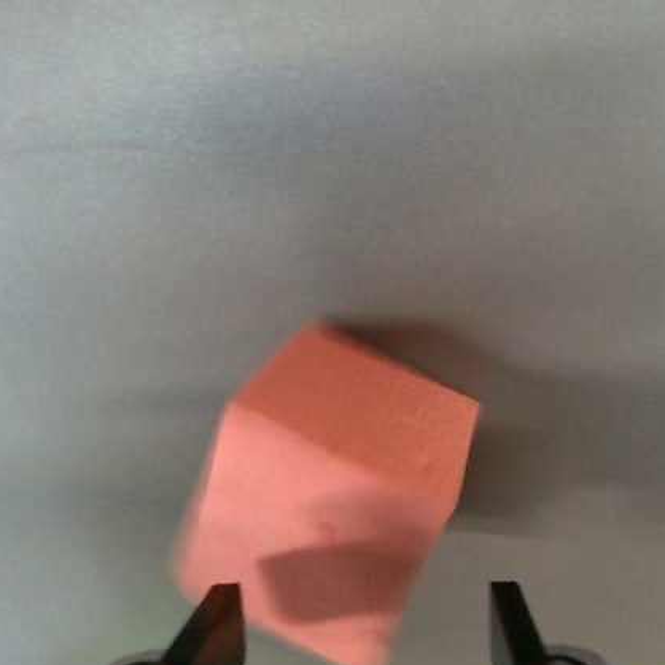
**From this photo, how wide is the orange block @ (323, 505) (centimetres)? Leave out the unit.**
5.9

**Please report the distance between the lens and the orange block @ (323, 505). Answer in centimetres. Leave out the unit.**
14.8

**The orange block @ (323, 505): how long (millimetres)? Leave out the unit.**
85

